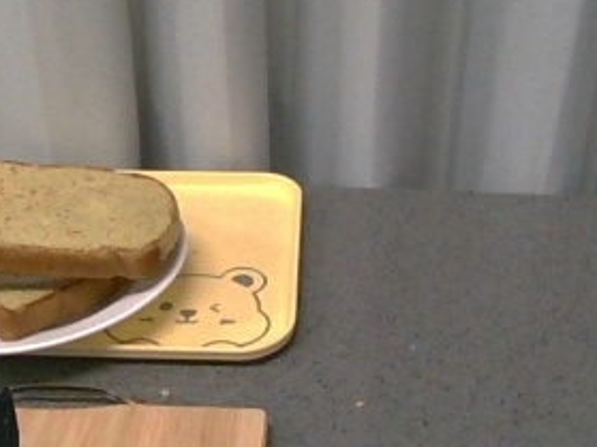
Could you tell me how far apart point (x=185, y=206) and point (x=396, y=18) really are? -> about 0.22 meters
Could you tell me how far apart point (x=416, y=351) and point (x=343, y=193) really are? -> about 0.22 meters
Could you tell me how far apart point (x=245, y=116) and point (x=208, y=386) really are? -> about 0.26 meters
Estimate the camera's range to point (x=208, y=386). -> about 0.50 meters
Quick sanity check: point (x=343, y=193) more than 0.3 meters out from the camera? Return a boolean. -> true
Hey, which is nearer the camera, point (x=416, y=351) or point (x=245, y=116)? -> point (x=416, y=351)
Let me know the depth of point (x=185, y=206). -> about 0.68 meters
